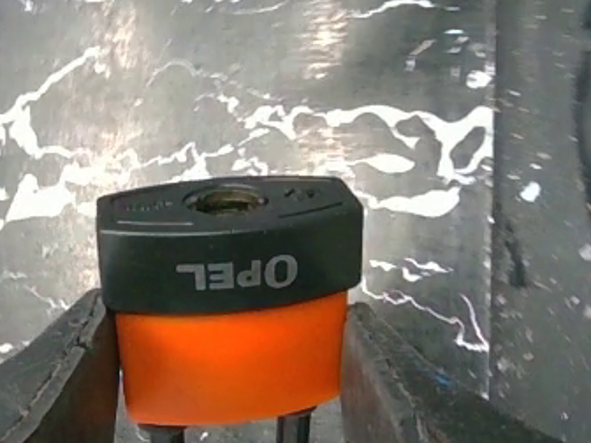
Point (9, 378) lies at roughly 96 mm from the camera.
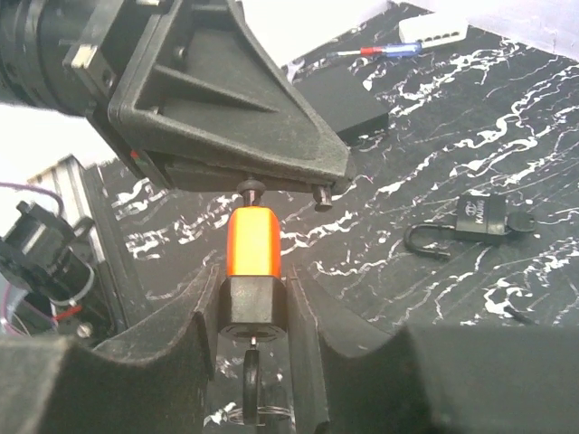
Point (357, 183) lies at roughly 541 mm from the camera.
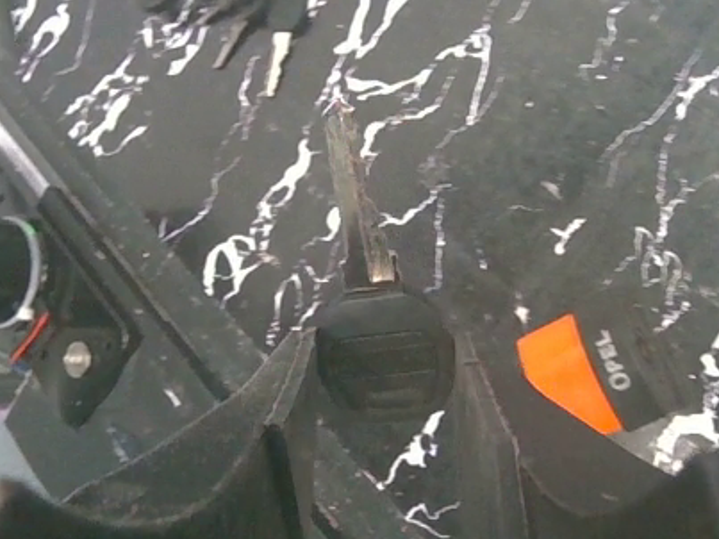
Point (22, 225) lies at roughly 450 mm from the camera.
